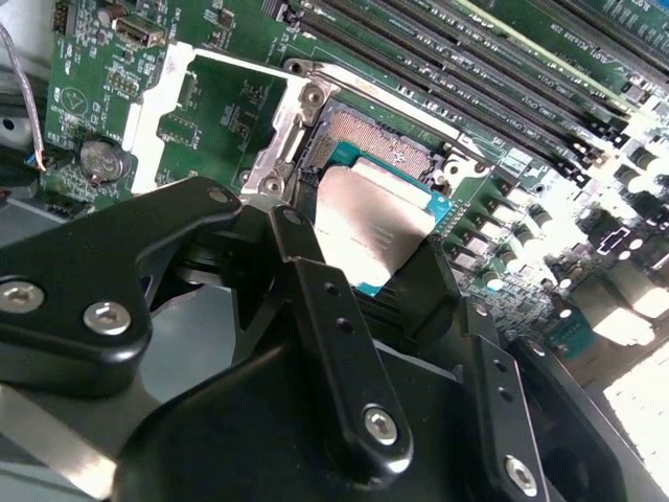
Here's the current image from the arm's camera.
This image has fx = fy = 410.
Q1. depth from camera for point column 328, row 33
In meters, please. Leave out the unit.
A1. 0.162

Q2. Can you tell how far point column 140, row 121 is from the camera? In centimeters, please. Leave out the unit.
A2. 13.5

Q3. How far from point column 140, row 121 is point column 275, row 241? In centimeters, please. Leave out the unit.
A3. 7.2

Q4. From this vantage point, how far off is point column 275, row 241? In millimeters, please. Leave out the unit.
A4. 101

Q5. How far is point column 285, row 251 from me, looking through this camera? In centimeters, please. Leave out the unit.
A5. 9.7

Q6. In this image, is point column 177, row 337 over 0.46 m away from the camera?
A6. No.

